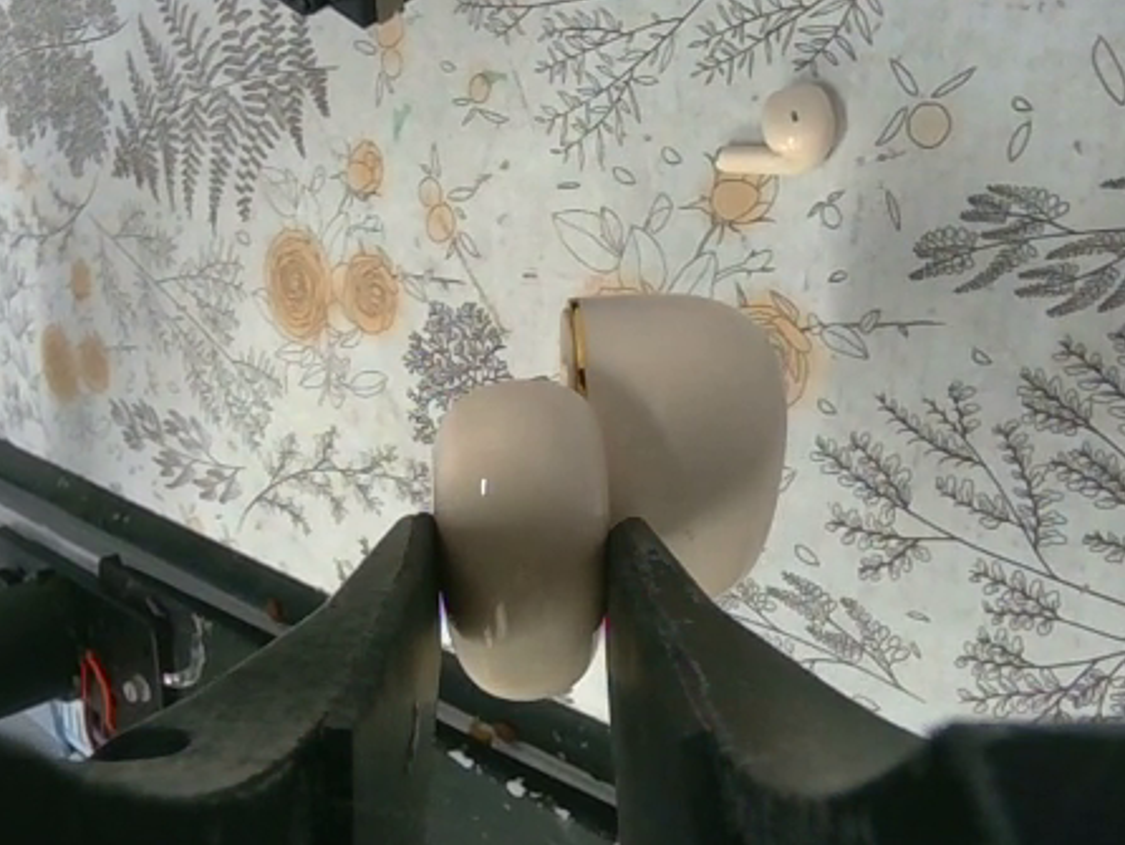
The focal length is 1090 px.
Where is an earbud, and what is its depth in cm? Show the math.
Position in the image: (798, 107)
Edges: (750, 175), (828, 96)
Apparent span = √((828 − 750)² + (175 − 96)²) = 111 px
True span ≈ 2.4 cm
Depth = focal length × true span ÷ apparent span = 1090 × 2.4 ÷ 111 = 23.6 cm
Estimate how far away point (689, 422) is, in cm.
14.4
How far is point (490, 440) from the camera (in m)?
0.131
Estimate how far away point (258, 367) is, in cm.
41.1
